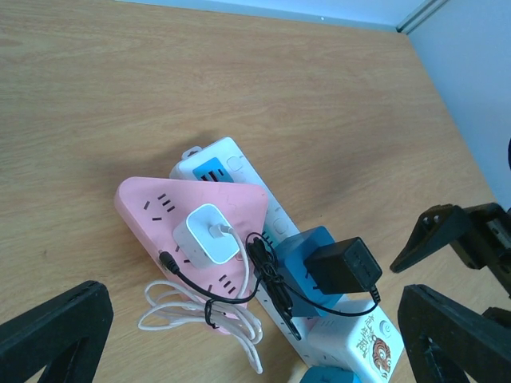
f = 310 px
Input: Which of the white charger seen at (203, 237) or the black plug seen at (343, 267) could be slid left, as the camera sees it, without getting any closer to the other?
Output: the white charger
Input: Approaching the white charger to sweep it apart from the black plug: come at it from the right or left, in camera terms?
Output: right
